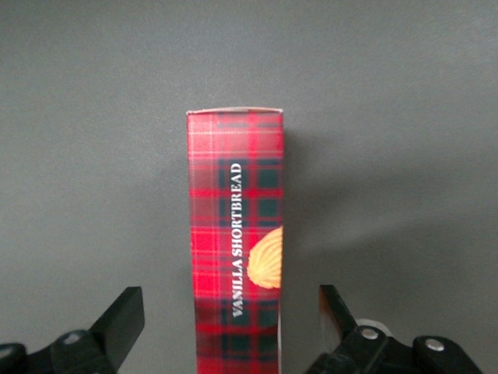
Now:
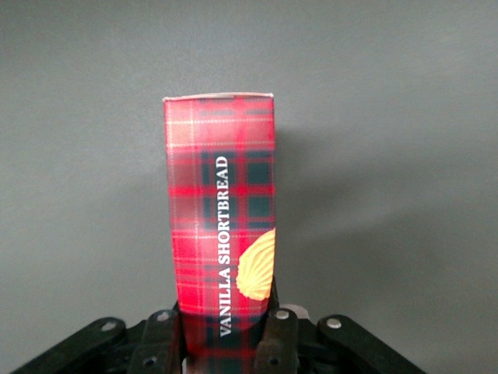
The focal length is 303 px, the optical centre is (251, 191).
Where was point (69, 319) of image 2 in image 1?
[50, 336]
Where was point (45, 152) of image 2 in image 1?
[27, 148]
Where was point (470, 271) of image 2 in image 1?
out of view
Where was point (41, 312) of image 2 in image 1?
[19, 327]
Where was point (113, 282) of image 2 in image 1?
[99, 295]
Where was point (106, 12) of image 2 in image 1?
out of view
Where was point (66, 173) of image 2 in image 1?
[49, 172]
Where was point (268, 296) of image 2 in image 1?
moved
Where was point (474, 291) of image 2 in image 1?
out of view
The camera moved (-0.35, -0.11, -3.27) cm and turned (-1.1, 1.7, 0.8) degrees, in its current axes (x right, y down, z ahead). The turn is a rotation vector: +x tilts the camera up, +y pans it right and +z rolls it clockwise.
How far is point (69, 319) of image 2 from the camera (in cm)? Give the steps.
Match in image 1: (50, 336)
Lens distortion: small
With the camera's turn undone = (50, 336) rotated by (1.1, -1.7, -0.8) degrees = (41, 335)
Shift in x = 41 - 69 = -28 px
Pixels from centre = 41 - 251 = -210 px
Depth = (focal length × move right - pixels from centre × move ahead) / shift = (303 × (-0.35) - (-210) × (-3.27)) / (-28) = (-106.05 - 686.7) / (-28) = -792.75 / (-28) = 28.3 cm
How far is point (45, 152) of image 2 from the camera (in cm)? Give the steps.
Match in image 1: (27, 148)
Lens distortion: small
With the camera's turn undone = (27, 148) rotated by (1.1, -1.7, -0.8) degrees = (11, 144)
Shift in x = 11 - 45 = -34 px
Pixels from centre = 11 - 251 = -240 px
Depth = (focal length × move right - pixels from centre × move ahead) / shift = (303 × (-0.35) - (-240) × (-3.27)) / (-34) = (-106.05 - 784.8) / (-34) = -890.85 / (-34) = 26.2 cm
